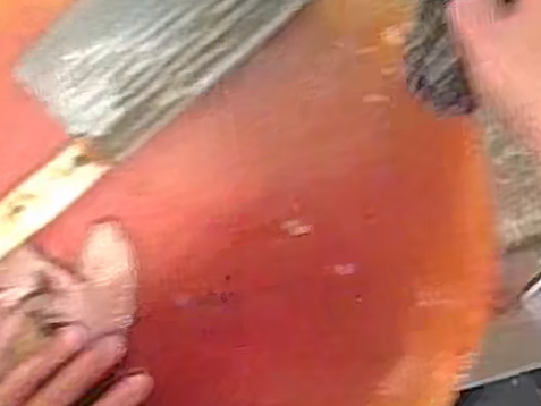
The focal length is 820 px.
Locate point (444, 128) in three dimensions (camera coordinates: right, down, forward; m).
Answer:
(0.102, -0.044, 0.520)

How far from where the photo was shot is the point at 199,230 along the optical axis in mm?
510

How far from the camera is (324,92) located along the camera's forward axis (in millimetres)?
520

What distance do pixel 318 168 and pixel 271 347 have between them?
114 mm

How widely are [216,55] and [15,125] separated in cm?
13.7

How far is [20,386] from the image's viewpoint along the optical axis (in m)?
0.463

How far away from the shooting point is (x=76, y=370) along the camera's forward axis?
478 mm

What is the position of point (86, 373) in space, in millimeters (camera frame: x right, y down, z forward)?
(-111, 103, 480)

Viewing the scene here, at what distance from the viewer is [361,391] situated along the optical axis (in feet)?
1.630

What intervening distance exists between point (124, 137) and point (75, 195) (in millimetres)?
47

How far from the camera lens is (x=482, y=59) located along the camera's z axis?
44.4 centimetres

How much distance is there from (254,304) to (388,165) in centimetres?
11.8

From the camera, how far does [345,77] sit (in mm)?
520

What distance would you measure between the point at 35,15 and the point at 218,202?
0.177 meters

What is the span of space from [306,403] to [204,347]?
0.070 m

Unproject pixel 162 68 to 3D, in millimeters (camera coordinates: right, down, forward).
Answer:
(-68, -83, 513)

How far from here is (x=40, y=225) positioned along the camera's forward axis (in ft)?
1.622

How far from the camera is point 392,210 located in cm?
51.2
